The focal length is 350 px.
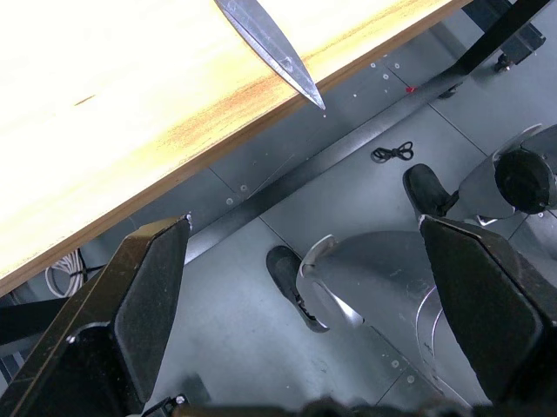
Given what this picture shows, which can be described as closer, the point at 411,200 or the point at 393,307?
the point at 393,307

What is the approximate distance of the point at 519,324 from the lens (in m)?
0.065

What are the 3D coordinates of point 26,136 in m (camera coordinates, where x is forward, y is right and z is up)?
(0.153, -0.113, 0.033)

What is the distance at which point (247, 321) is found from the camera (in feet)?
2.412

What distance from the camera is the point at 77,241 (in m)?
0.162

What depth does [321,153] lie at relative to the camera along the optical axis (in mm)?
762

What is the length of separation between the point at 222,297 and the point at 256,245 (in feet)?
0.437

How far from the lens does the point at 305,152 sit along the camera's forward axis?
796mm

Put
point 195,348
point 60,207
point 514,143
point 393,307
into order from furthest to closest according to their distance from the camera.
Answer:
point 195,348
point 514,143
point 393,307
point 60,207

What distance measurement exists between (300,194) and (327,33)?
60.5cm

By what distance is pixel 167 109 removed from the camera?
164 mm

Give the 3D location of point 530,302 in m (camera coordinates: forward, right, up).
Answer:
(0.063, 0.047, -0.017)

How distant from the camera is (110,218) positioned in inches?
6.43

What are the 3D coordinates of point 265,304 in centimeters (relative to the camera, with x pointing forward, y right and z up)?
(74.4, -2.8, -20.6)

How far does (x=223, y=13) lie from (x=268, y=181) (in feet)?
1.995

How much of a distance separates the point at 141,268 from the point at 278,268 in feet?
2.140

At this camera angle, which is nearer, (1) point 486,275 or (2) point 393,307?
(1) point 486,275

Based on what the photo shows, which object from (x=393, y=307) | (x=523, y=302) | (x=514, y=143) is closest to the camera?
(x=523, y=302)

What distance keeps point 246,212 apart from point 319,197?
6.82 inches

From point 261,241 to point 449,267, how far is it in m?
0.679

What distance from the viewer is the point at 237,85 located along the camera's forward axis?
0.170m

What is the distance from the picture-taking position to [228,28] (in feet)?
0.566

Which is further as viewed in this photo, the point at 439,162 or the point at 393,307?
the point at 439,162
